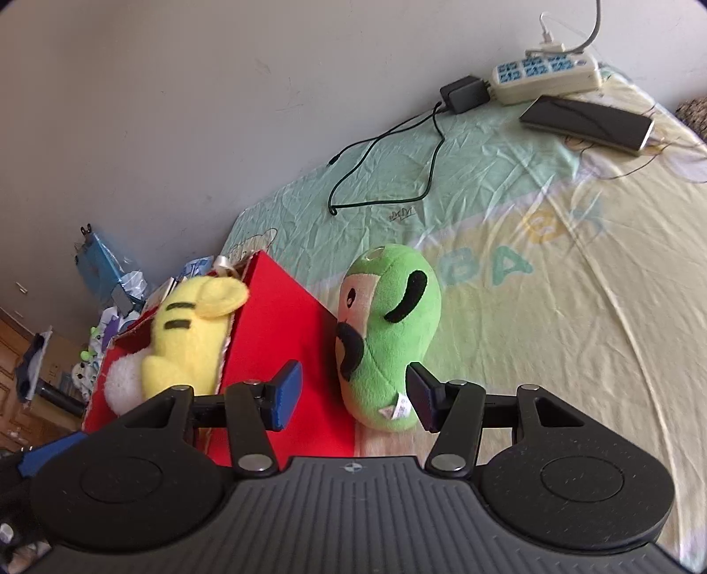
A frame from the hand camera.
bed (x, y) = (596, 309)
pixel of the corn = Not in view
